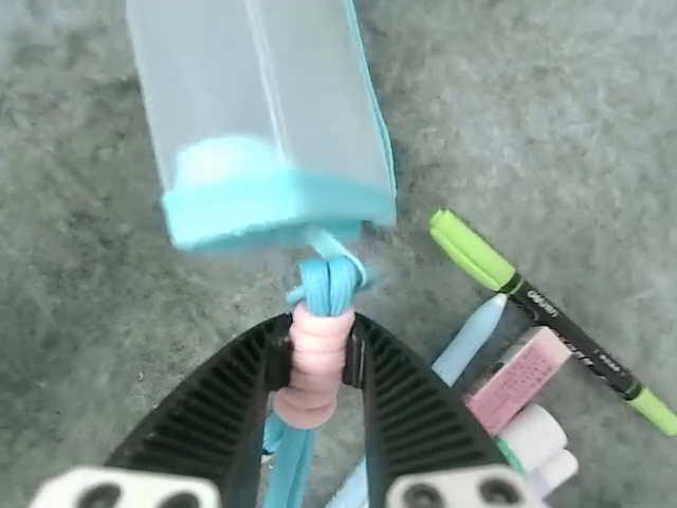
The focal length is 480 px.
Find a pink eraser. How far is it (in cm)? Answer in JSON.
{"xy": [527, 365], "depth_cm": 20.4}
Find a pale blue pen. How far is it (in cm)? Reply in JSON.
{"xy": [480, 325], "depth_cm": 20.6}
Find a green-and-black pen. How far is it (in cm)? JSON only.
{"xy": [485, 265], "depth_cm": 20.8}
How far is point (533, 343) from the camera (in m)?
0.20
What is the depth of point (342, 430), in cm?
20.7
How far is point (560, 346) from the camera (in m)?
0.21
